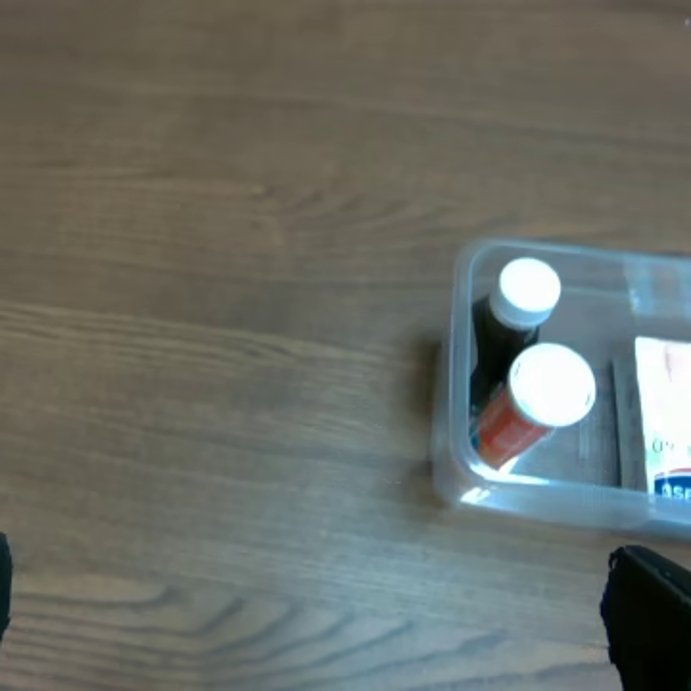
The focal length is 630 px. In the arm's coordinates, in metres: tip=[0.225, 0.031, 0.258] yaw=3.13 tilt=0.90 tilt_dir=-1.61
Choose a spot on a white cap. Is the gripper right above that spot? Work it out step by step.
White cap: pixel (526, 296)
Spot straight below the gripper: (285, 622)
Offset right in the picture ≈ 0.109 m
Offset up in the picture ≈ 0.139 m
Picture right, in the arm's axes = (cos(yaw), sin(yaw)) = (cos(3.13), sin(3.13)) = (-1.000, 0.012)
Picture up, in the arm's axes = (-sin(yaw), cos(yaw)) = (-0.012, -1.000)
Move = offset right × picture right + offset up × picture up = 0.109 × (-1.000, 0.012) + 0.139 × (-0.012, -1.000) = (-0.111, -0.138) m
Target = tip + move = (0.225, 0.031) + (-0.111, -0.138) = (0.114, -0.107) m
Distance to move = √((-0.111)² + (-0.138)²) = 0.177 m
Lined up (within 0.02 m)? 0.177 ≥ 0.02, so no
